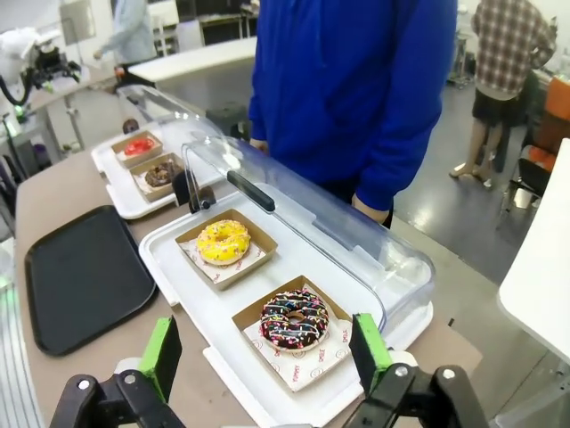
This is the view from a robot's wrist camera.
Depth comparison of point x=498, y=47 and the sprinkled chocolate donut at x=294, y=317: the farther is point x=498, y=47.
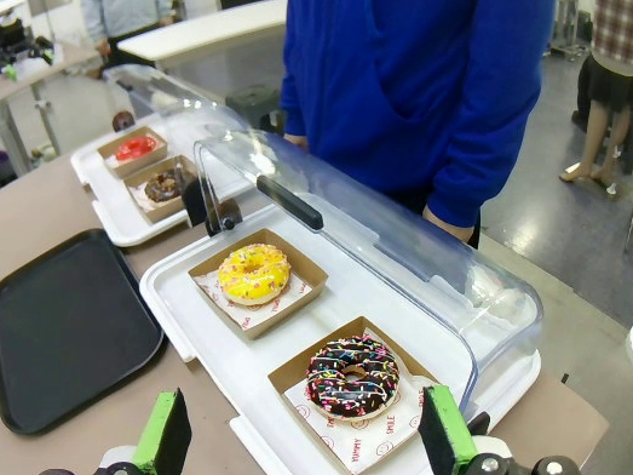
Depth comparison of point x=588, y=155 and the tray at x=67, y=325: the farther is point x=588, y=155.
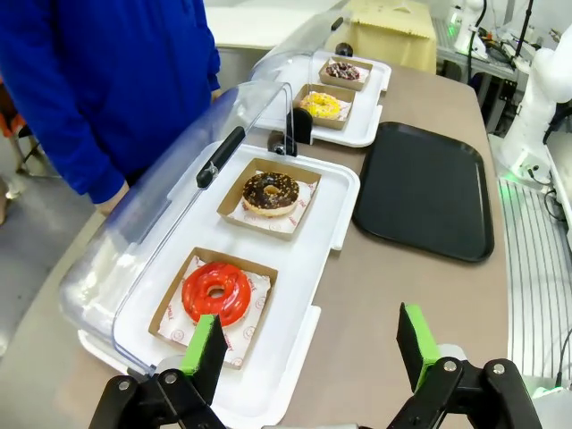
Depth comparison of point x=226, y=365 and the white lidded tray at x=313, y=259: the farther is the white lidded tray at x=313, y=259.
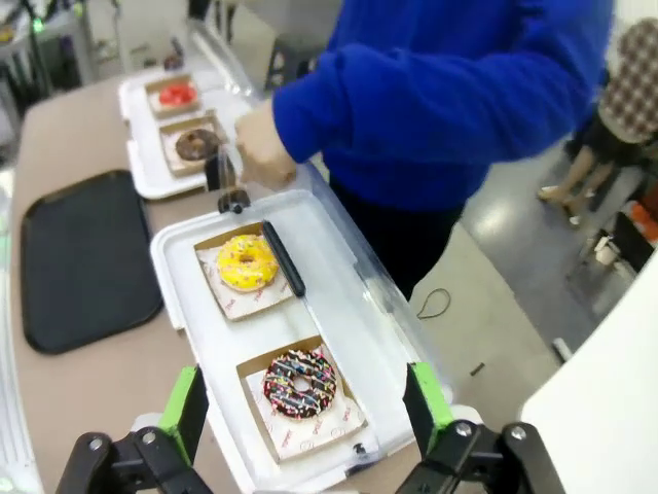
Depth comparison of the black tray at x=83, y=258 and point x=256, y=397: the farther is the black tray at x=83, y=258.
